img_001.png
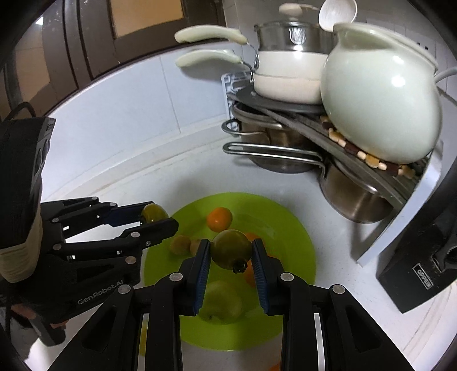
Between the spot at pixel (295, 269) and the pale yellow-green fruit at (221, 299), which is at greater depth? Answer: The spot at pixel (295, 269)
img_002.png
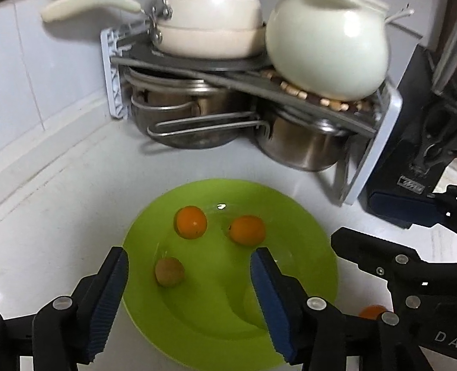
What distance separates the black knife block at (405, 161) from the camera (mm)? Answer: 288 mm
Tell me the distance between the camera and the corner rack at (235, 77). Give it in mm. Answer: 305 mm
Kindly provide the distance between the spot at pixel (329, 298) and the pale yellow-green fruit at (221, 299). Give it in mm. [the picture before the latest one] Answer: 111 mm
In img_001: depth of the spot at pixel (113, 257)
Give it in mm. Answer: 91 mm
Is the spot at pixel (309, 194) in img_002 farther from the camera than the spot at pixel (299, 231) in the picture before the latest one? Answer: Yes
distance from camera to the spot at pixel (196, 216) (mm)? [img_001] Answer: 265 mm
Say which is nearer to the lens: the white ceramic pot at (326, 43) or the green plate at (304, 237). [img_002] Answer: The white ceramic pot
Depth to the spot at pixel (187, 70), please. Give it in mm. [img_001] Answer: 305 mm
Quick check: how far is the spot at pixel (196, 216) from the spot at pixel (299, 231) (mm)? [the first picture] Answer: 151 mm
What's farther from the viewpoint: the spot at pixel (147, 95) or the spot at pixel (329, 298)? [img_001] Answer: The spot at pixel (147, 95)
